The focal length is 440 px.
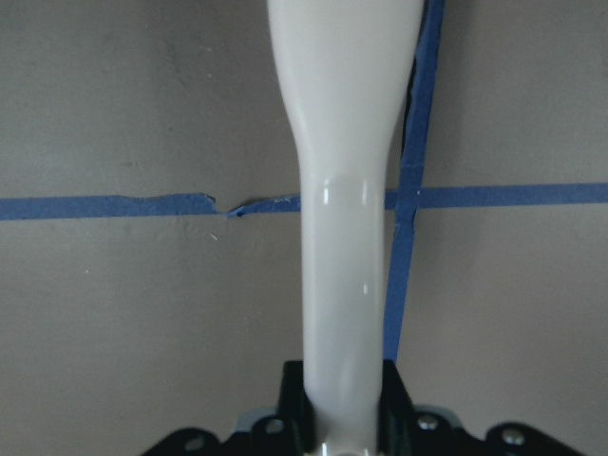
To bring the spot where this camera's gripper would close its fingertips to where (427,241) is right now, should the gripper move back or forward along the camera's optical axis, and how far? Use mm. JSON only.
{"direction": "forward", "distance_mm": 44}

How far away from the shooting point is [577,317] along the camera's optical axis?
0.231 meters

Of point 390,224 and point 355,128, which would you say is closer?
point 355,128

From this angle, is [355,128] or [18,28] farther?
[18,28]

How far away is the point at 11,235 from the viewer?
7.46 inches

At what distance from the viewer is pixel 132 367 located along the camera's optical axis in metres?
0.231

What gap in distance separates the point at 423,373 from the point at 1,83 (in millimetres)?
239

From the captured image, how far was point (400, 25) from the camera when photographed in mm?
105

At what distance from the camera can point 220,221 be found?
19.2cm

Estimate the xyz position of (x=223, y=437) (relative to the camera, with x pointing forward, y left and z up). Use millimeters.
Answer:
(263, 51, -127)

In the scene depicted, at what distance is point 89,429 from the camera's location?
25.4cm

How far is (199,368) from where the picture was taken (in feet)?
0.768

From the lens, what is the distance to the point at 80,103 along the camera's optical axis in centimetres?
16.4

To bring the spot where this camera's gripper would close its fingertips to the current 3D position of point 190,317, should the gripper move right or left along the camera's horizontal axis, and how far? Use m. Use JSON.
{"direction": "left", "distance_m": 0.070}

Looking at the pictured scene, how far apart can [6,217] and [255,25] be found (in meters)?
0.132

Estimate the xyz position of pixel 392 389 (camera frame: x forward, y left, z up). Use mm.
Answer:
(135, -26, -51)

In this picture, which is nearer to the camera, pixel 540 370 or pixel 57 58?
pixel 57 58

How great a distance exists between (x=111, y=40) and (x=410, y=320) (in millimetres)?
182

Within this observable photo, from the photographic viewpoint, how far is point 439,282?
215mm

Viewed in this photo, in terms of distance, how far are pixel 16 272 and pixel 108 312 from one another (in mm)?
44

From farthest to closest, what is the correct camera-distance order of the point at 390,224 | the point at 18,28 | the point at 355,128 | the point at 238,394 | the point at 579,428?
the point at 579,428 > the point at 238,394 > the point at 390,224 > the point at 18,28 > the point at 355,128

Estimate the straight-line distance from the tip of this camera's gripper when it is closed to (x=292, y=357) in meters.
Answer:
0.078

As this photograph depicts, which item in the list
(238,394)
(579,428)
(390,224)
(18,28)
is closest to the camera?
(18,28)

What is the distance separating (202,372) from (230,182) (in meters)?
0.113

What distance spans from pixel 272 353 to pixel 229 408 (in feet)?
0.161

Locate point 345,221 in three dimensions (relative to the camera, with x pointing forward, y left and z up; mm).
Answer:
(114, -9, 1)

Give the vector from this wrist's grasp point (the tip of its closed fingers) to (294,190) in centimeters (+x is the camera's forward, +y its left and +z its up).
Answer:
(2.7, 1.7, 7.5)
